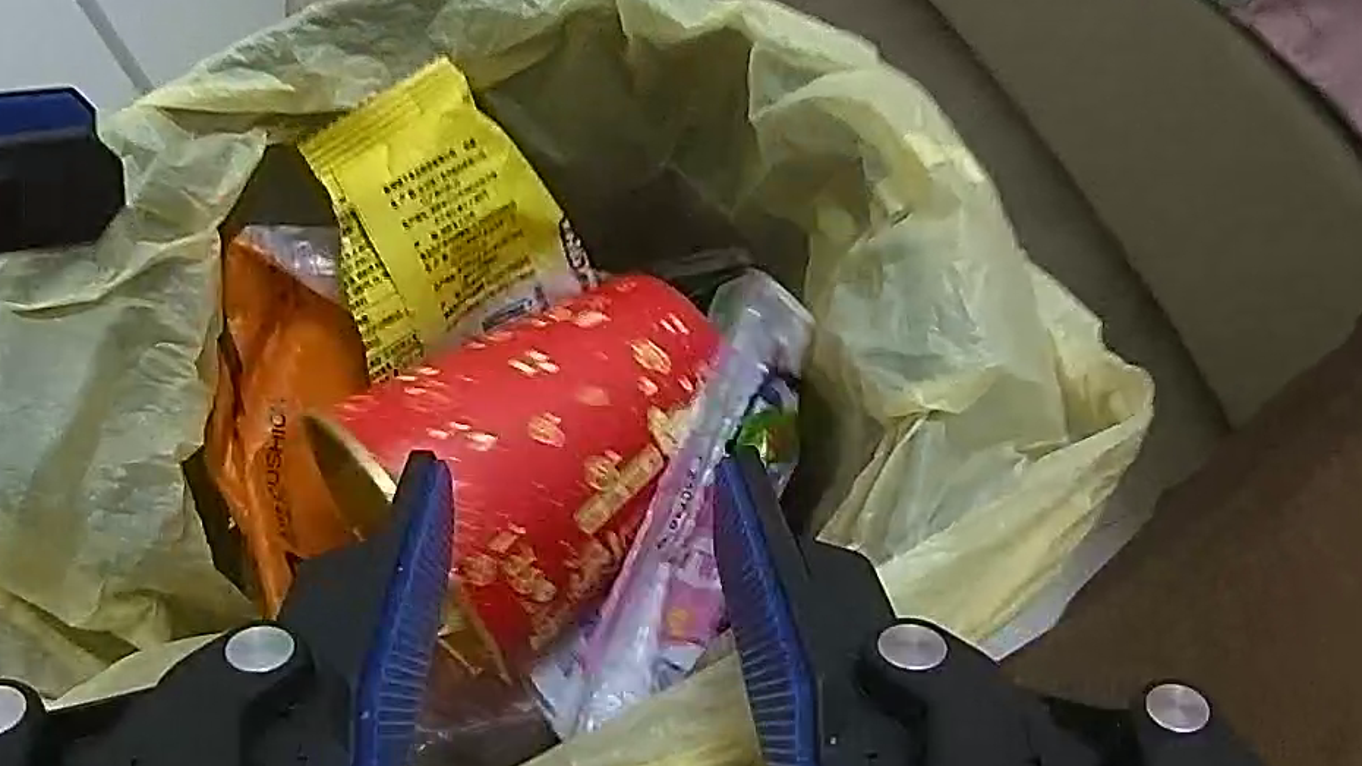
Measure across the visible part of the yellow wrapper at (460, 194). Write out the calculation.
True size ≈ 5.3 cm
Endpoints: (338, 255), (527, 161)
Size in the image = sqrt((527 - 338)^2 + (255 - 161)^2) = 211 px
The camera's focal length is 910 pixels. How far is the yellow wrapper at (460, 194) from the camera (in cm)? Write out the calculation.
Distance = focal length * true size / size in the image = 910 * 5.3 / 211 = 22.9 cm
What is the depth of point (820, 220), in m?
0.19
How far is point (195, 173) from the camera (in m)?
0.22
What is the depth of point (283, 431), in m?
0.21
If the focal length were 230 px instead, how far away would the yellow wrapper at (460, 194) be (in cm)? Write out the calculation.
Distance = focal length * true size / size in the image = 230 * 5.3 / 211 = 5.8 cm
